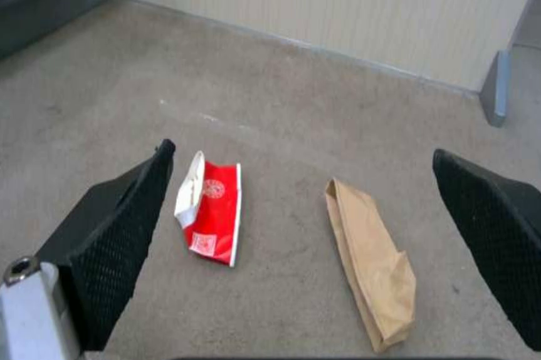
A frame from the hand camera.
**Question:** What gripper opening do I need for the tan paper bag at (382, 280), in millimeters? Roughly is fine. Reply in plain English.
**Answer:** The true width of the tan paper bag at (382, 280) is 77 mm.

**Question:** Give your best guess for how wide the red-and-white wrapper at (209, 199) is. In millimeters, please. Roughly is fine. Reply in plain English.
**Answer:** To fit around the red-and-white wrapper at (209, 199), the fingers should spread 104 mm.

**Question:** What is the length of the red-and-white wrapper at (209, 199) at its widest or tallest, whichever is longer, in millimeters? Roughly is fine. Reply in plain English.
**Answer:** The true length of the red-and-white wrapper at (209, 199), not its pixel size, is 148 mm.

